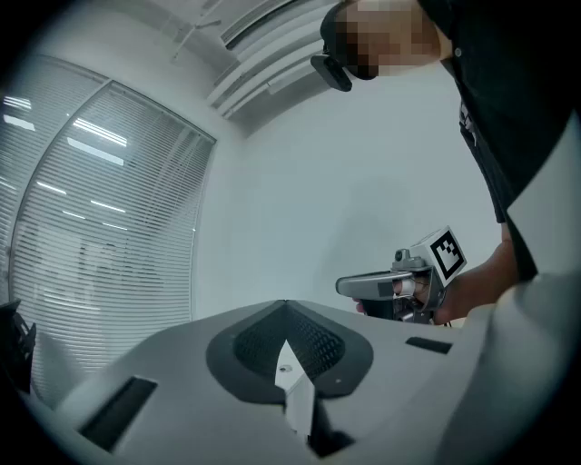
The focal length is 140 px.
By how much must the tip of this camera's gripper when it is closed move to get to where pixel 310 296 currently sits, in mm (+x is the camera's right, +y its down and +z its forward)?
(91, 264, 527)

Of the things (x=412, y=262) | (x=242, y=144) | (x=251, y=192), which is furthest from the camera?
(x=242, y=144)

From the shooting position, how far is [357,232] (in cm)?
58.2

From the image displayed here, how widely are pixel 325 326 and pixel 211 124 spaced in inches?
66.25

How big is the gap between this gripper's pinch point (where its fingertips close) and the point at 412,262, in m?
0.171

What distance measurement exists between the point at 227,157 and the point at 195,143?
1.073ft

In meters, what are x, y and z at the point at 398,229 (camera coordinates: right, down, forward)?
(0.459, -0.013, 0.488)

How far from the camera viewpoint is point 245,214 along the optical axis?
40.53 inches

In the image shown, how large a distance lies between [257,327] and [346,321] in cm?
5.1

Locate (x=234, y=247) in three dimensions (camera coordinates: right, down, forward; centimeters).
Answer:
(-43.3, 11.8, 102.6)

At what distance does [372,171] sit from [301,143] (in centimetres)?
55.2

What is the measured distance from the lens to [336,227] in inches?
25.11

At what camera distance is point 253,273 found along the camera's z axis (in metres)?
0.862

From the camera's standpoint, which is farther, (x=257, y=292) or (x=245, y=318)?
(x=257, y=292)

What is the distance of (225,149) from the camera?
1.161 meters

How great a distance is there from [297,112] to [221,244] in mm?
1316

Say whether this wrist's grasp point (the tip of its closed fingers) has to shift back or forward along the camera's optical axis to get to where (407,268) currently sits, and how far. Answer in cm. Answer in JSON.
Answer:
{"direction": "forward", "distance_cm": 5.3}

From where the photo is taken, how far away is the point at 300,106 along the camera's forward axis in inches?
39.43

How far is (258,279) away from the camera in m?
0.833

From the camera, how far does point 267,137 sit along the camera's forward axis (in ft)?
3.714

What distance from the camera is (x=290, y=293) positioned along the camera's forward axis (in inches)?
27.43

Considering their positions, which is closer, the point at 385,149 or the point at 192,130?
the point at 385,149

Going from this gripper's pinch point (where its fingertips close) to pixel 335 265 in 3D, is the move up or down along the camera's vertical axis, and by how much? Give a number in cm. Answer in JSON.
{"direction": "down", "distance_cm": 10.0}

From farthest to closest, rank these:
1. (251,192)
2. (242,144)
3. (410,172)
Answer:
(242,144), (251,192), (410,172)

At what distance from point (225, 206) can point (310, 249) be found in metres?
0.807

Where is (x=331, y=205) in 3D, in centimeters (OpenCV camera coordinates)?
(21.2, -13.6, 67.2)
